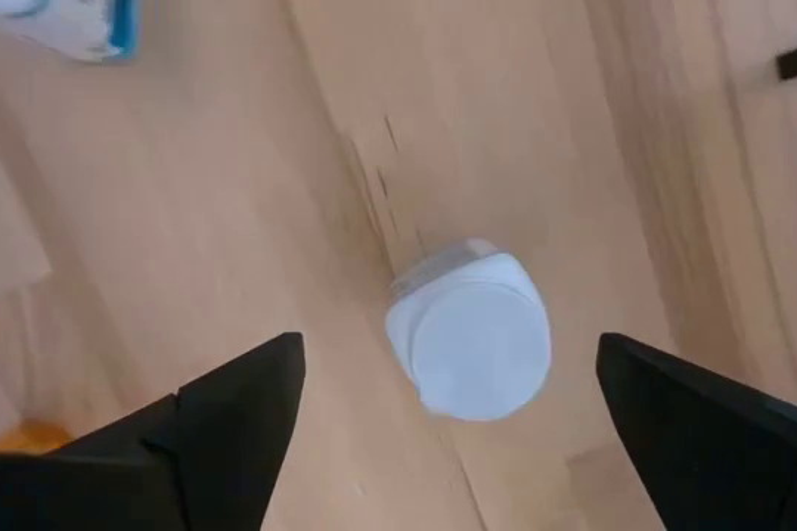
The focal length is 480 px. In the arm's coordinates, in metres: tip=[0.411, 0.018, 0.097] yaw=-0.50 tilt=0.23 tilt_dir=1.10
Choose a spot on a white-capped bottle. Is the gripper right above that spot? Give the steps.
White-capped bottle: at (470, 332)
Where the gripper would land: (450, 327)
Error right in the image ≈ 0.005 m
Error up in the image ≈ -0.001 m
Image right, in the arm's axes = (cos(yaw), sin(yaw)) = (cos(-0.50), sin(-0.50)) = (0.878, -0.479)
Image up, in the arm's axes = (-sin(yaw), cos(yaw)) = (0.479, 0.878)
Move = error right × image right + error up × image up = 0.005 × (0.878, -0.479) + (-0.001) × (0.479, 0.878) = (0.004, -0.003) m
Target = tip + move = (0.411, 0.018) + (0.004, -0.003) = (0.415, 0.015) m
Distance to move = √(0.004² + (-0.003)²) = 0.005 m
Lined up (within 0.02 m)? 0.005 < 0.02, so yes
